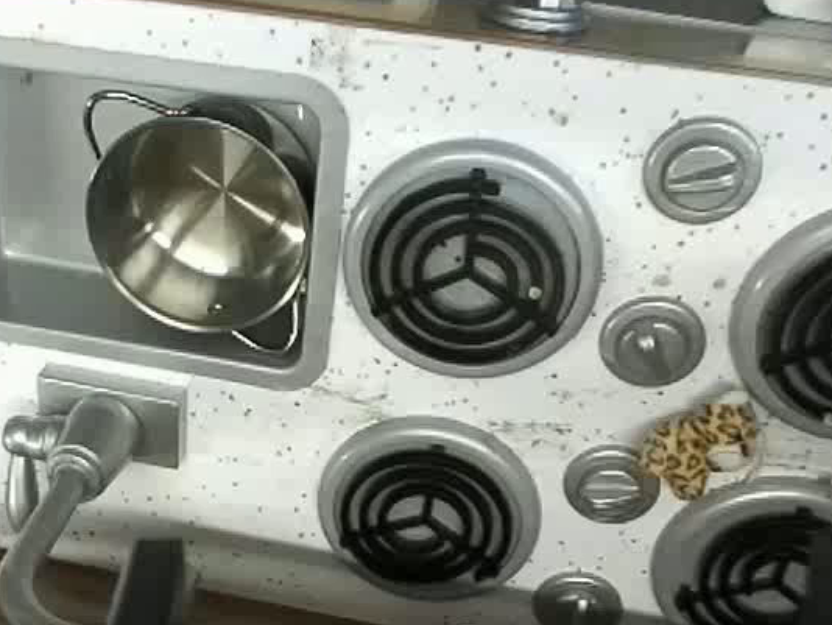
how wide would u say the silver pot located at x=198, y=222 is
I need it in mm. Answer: 132 millimetres wide.
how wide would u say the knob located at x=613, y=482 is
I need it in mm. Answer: 54 millimetres wide.
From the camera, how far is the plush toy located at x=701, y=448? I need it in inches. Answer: Around 24.2 inches.
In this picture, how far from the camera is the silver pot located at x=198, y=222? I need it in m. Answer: The depth is 0.639 metres.
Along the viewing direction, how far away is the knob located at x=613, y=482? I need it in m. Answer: Its depth is about 0.660 metres.
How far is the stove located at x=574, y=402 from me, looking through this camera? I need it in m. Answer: The stove located at x=574, y=402 sits about 0.638 metres away.
